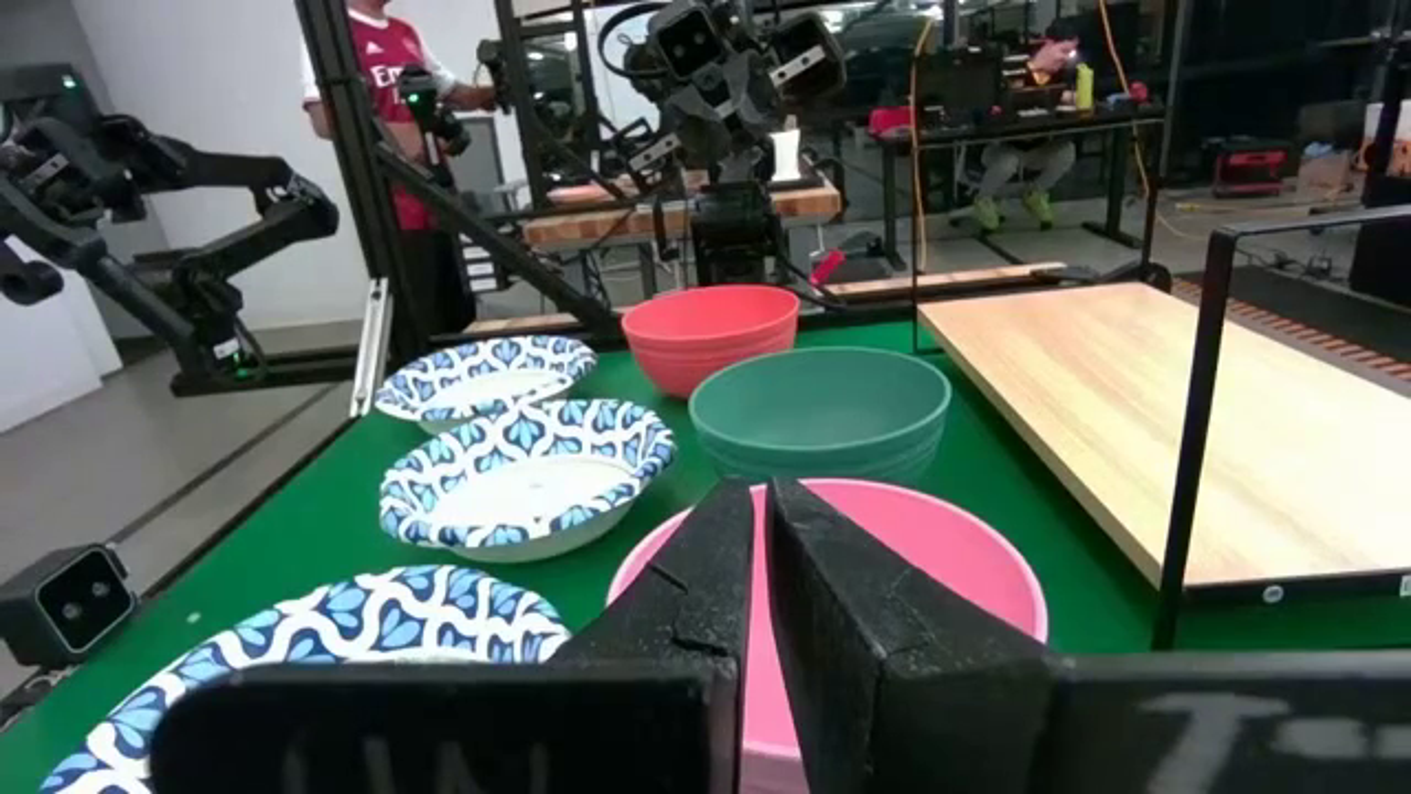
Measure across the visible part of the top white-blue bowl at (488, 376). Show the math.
True size ≈ 17.9 cm
Opposite edges: (382, 409), (586, 345)
Apparent size = √((586 - 382)² + (409 - 345)²) = 214 px
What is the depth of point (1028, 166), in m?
4.33
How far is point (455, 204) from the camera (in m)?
0.73
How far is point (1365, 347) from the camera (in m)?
2.40
